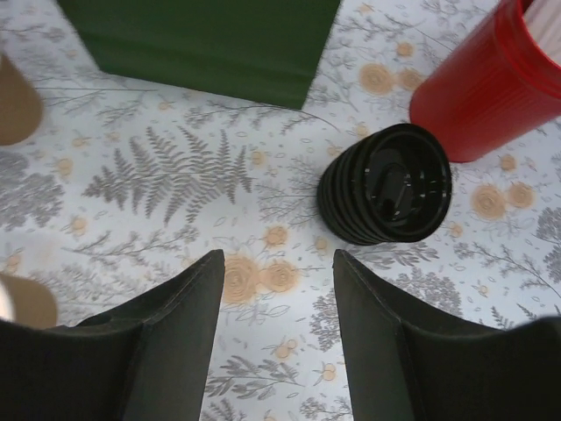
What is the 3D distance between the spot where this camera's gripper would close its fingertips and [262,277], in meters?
0.18

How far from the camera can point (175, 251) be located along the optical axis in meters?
0.32

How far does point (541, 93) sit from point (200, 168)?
286 mm

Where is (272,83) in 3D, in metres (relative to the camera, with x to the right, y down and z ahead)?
(-0.008, -0.123, 0.323)

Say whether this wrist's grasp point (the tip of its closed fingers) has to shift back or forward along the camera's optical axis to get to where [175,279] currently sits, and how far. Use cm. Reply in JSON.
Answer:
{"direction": "back", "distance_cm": 4.0}

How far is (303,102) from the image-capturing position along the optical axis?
0.35 meters

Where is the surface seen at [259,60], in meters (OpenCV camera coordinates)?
(-0.019, -0.132, 0.293)

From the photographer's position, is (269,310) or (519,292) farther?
(519,292)

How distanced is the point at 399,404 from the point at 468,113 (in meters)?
0.30

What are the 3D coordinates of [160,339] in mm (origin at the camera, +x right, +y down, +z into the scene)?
(-26, 28, 76)

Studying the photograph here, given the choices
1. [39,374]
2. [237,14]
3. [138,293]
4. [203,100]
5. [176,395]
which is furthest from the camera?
[203,100]

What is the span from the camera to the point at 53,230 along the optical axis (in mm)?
310

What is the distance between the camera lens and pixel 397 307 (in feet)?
0.28

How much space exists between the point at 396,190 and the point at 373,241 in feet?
0.15

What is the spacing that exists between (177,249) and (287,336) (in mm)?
130

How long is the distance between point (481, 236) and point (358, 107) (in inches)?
7.47

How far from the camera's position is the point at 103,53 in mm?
312

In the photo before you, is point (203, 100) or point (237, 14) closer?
point (237, 14)

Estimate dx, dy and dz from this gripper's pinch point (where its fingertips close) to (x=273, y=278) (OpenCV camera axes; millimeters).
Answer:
(-6, 41, 177)

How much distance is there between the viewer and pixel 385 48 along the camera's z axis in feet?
1.28

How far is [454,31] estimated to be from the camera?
0.41 metres

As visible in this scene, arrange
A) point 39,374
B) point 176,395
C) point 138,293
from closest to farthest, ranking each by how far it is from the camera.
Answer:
point 39,374 < point 176,395 < point 138,293

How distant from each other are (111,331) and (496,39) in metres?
0.31

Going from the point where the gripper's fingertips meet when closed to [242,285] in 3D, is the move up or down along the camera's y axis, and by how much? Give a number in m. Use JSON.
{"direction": "down", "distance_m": 0.047}

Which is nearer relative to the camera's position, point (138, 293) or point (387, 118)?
point (138, 293)

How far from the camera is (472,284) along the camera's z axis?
34.9 cm

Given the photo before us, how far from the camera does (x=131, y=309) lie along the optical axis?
0.277ft
